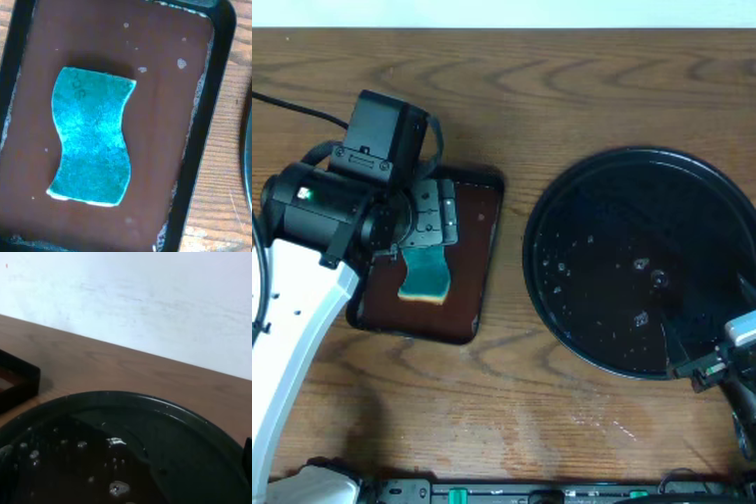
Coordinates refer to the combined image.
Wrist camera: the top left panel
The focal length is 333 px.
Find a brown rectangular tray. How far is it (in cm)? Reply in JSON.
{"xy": [197, 22], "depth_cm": 31.9}
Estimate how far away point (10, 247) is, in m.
0.311
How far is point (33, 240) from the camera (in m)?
0.319
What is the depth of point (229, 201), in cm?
33.6
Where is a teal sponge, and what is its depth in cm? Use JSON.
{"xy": [90, 135], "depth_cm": 29.3}
